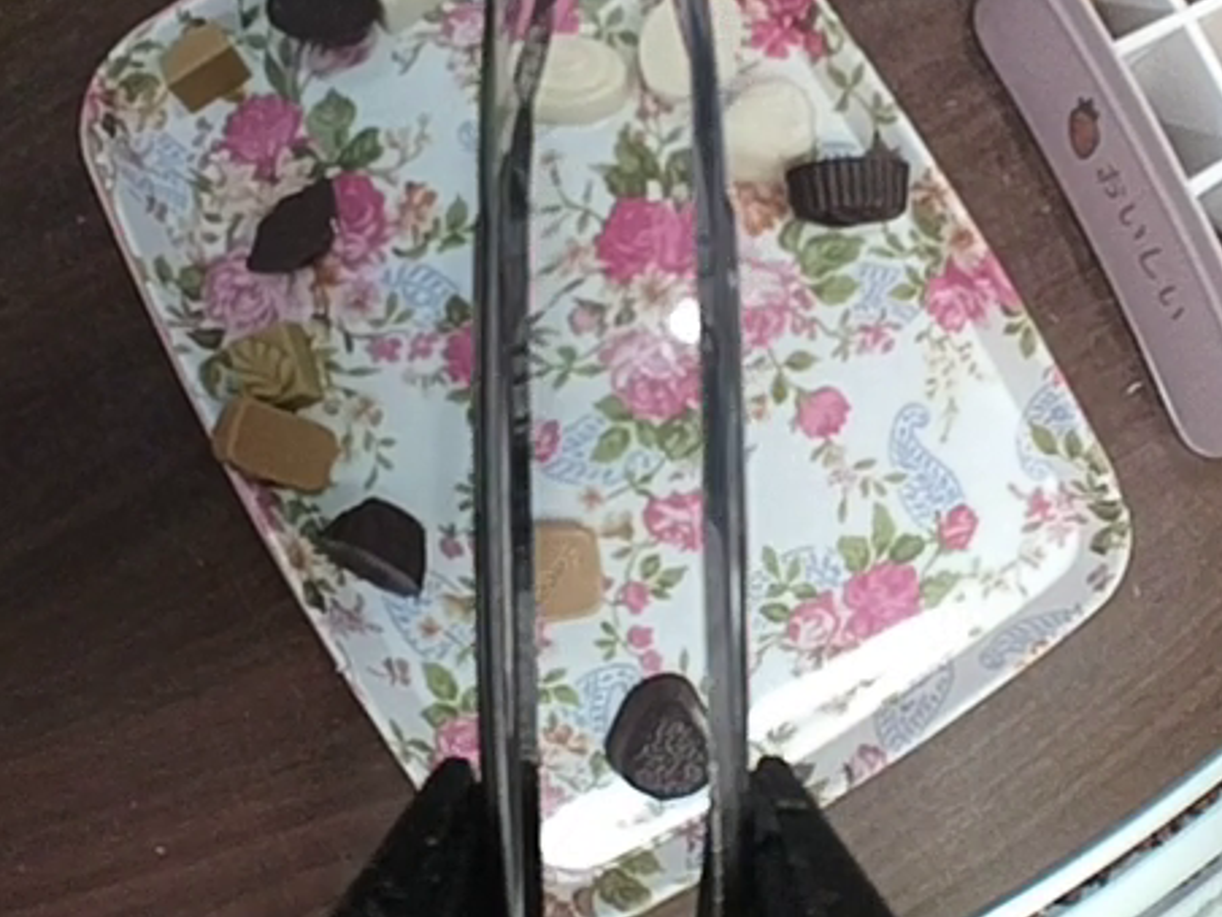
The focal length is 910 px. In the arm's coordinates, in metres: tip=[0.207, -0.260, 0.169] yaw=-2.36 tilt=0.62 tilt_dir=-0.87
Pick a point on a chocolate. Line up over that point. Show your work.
Chocolate: at (847, 182)
Spot straight below the gripper: (580, 623)
Offset right in the picture ≈ 0.071 m
Offset up in the picture ≈ 0.118 m
Picture right, in the arm's axes = (cos(yaw), sin(yaw)) = (cos(-2.36), sin(-2.36)) = (-0.710, -0.704)
Picture up, in the arm's axes = (-sin(yaw), cos(yaw)) = (0.704, -0.710)
Move = offset right · picture right + offset up · picture up = 0.071 · (-0.710, -0.704) + 0.118 · (0.704, -0.710) = (0.033, -0.134) m
New position = tip + move = (0.207, -0.260) + (0.033, -0.134) = (0.240, -0.394) m
Distance to move = √(0.033² + (-0.134)²) = 0.138 m
Already lined up (within 0.02 m)? 0.138 ≥ 0.02, so no
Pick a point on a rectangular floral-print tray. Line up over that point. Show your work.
Rectangular floral-print tray: at (947, 463)
Spot straight below the gripper: (580, 623)
Offset right in the picture ≈ 0.107 m
Offset up in the picture ≈ 0.044 m
Picture right, in the arm's axes = (cos(yaw), sin(yaw)) = (cos(-2.36), sin(-2.36)) = (-0.710, -0.704)
Picture up, in the arm's axes = (-sin(yaw), cos(yaw)) = (0.704, -0.710)
Move = offset right · picture right + offset up · picture up = 0.107 · (-0.710, -0.704) + 0.044 · (0.704, -0.710) = (-0.045, -0.107) m
New position = tip + move = (0.207, -0.260) + (-0.045, -0.107) = (0.162, -0.367) m
Distance to move = √((-0.045)² + (-0.107)²) = 0.116 m
Already lined up (within 0.02 m)? 0.116 ≥ 0.02, so no
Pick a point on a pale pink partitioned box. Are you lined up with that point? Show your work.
Pale pink partitioned box: at (1120, 193)
Spot straight below the gripper: (580, 623)
Offset right in the picture ≈ 0.162 m
Offset up in the picture ≈ 0.121 m
Picture right, in the arm's axes = (cos(yaw), sin(yaw)) = (cos(-2.36), sin(-2.36)) = (-0.710, -0.704)
Picture up, in the arm's axes = (-sin(yaw), cos(yaw)) = (0.704, -0.710)
Move = offset right · picture right + offset up · picture up = 0.162 · (-0.710, -0.704) + 0.121 · (0.704, -0.710) = (-0.030, -0.200) m
New position = tip + move = (0.207, -0.260) + (-0.030, -0.200) = (0.177, -0.460) m
Distance to move = √((-0.030)² + (-0.200)²) = 0.202 m
Lined up (within 0.02 m)? 0.202 ≥ 0.02, so no
